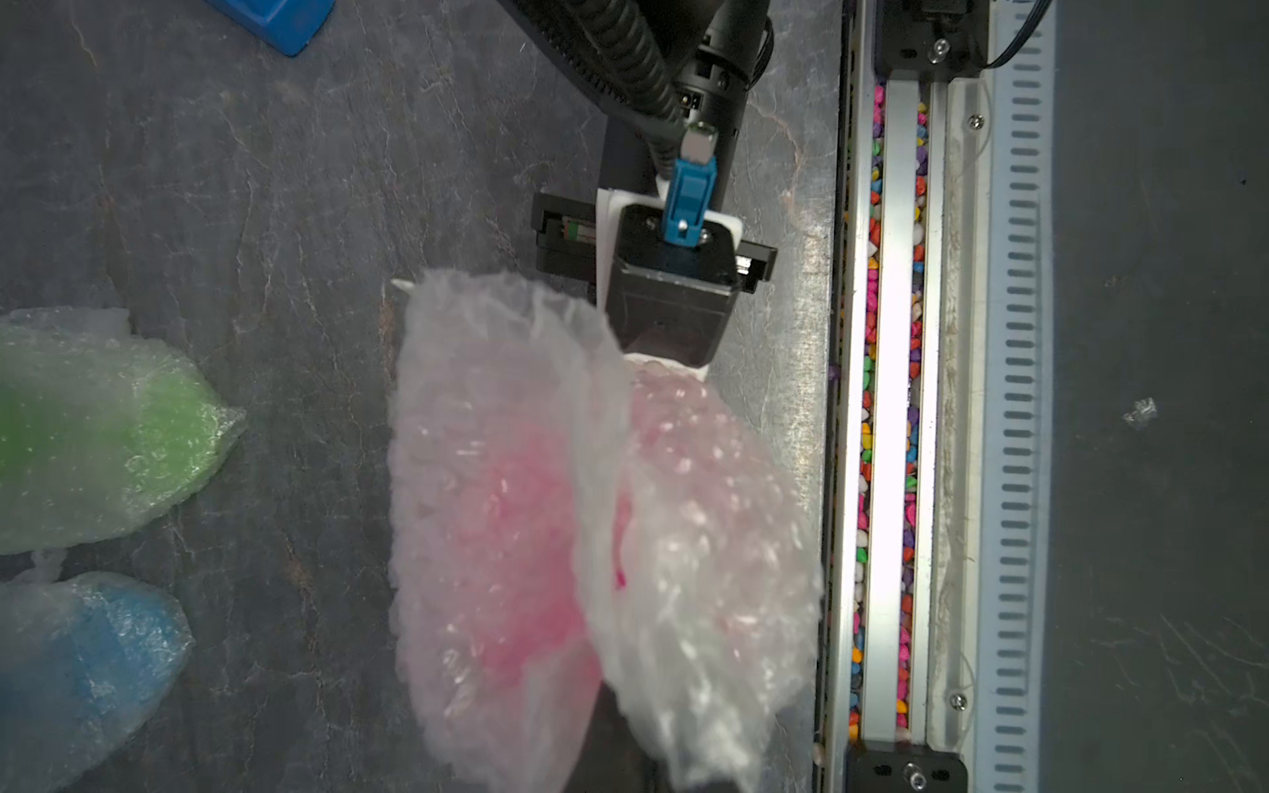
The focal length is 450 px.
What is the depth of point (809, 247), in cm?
29.5
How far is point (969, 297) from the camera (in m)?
0.292
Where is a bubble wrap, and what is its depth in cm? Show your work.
Location: (116, 425)
Opposite edges: (121, 310), (121, 534)
Span in the image = 534 − 310 = 224 px
Real span ≈ 13.5 cm
Distance from the camera = focal length × real span / span in the image = 450 × 13.5 / 224 = 27.1 cm
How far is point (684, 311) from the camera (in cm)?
10.7
